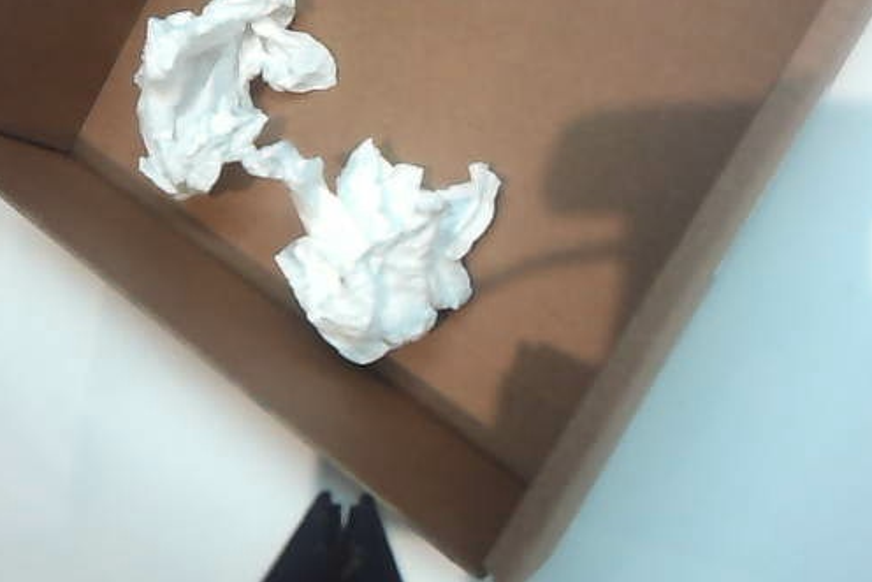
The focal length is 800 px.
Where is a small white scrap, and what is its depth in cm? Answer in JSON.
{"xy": [203, 122], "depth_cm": 22.0}
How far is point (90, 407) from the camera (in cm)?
25.5
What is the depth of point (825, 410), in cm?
18.0
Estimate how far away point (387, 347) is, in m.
0.195
